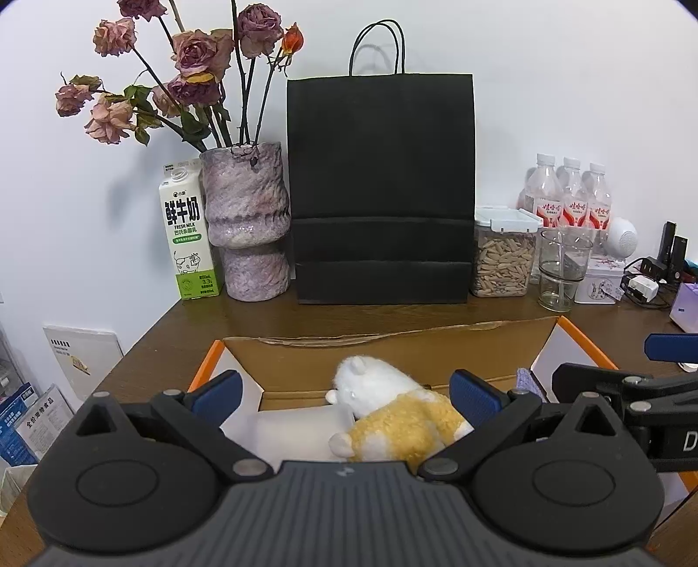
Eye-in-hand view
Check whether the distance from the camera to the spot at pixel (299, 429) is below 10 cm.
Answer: No
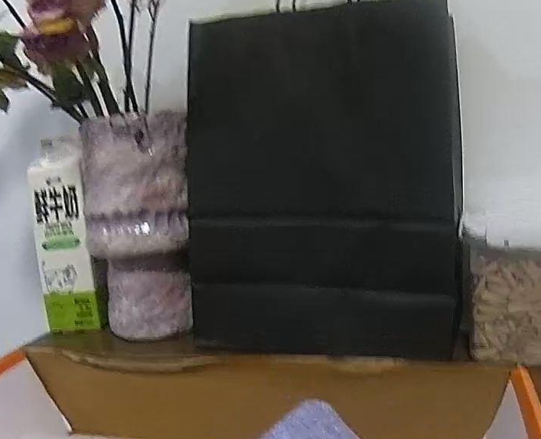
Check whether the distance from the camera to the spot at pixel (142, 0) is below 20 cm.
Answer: No
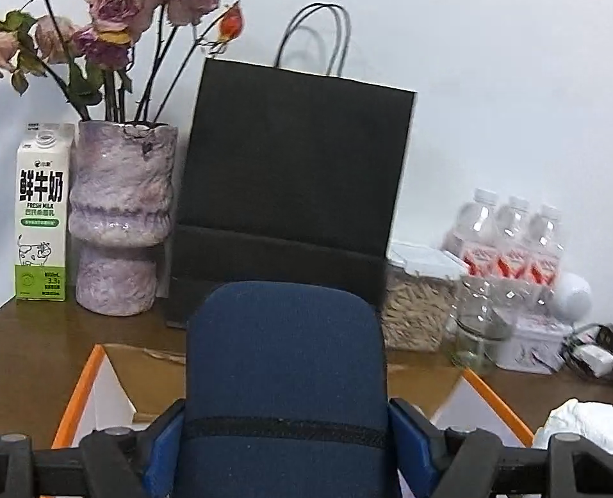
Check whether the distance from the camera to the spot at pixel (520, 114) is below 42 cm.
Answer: No
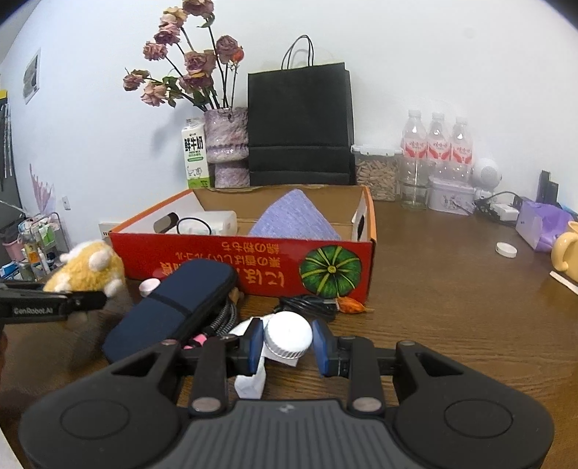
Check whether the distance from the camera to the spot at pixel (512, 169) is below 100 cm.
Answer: Yes
